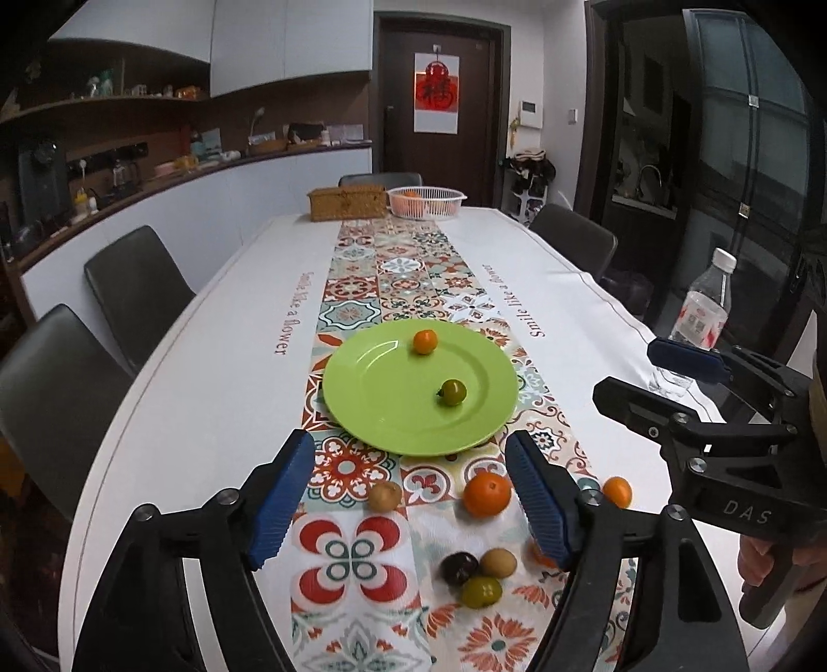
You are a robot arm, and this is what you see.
the green plate at x=380, y=388 width, estimated:
21.3 centimetres
estimated 3D distance, the green plate at x=380, y=388 to the woven box at x=360, y=201:
79.1 centimetres
nearer item, the woven box at x=360, y=201 vs the green tomato at x=480, y=591:
the green tomato
